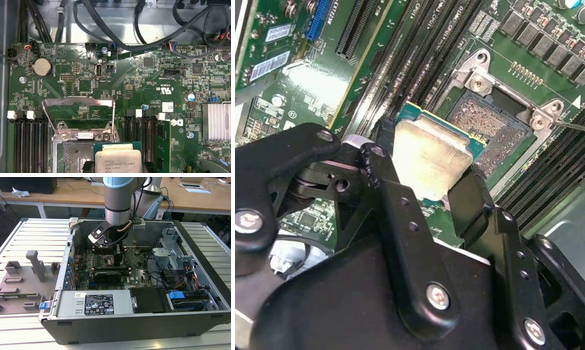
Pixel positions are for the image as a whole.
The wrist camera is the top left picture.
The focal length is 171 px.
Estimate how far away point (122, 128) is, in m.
0.196
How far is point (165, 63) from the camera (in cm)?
20.1
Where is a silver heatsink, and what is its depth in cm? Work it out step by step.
Position in the image: (223, 121)
Edges: (224, 103), (224, 140)
Apparent span = 140 - 103 = 37 px
Physical span ≈ 4.1 cm
Distance from the camera = focal length × physical span / apparent span = 171 × 4.1 / 37 = 18.9 cm
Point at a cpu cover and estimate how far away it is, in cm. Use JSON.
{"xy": [79, 100], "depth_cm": 19.6}
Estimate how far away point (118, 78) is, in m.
0.199
